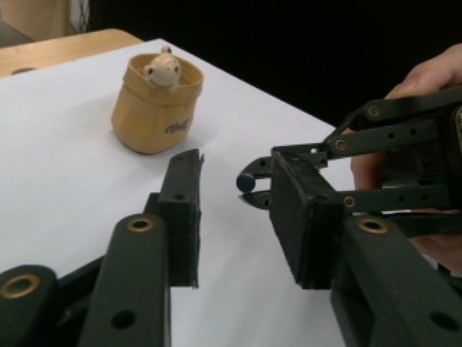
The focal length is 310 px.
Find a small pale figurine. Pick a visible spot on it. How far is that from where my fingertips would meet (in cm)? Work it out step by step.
Where the fingertips would meet: at (232, 178), depth ≈ 11.2 cm
Small pale figurine: at (163, 68), depth ≈ 25.7 cm
Ahead = object depth - fingertip depth = 25.7 - 11.2 = 14.5 cm
Right of the fingertips ≈ -4.3 cm
Down from the fingertips ≈ -8.8 cm
Straight-line distance = √(ahead² + right² + down²) = √(14.5² + (-4.3)² + (-8.8)²) = 17.5 cm
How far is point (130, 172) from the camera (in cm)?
29.6
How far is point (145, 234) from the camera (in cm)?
7.3
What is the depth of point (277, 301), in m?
0.238
